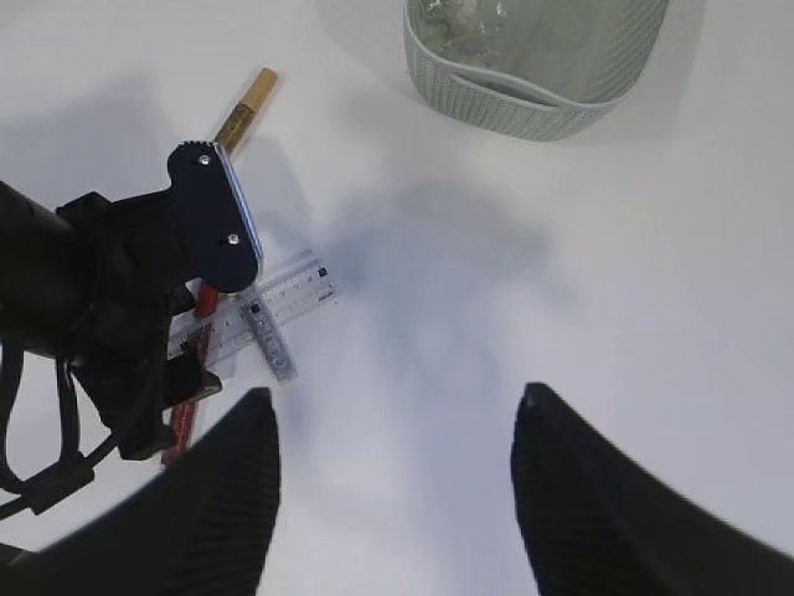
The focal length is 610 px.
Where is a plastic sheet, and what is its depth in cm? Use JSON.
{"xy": [465, 19], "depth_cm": 42.5}
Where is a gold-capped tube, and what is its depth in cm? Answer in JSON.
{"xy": [246, 104], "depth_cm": 42.8}
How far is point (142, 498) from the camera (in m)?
0.079
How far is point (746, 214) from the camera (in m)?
0.444
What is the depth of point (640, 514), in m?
0.074
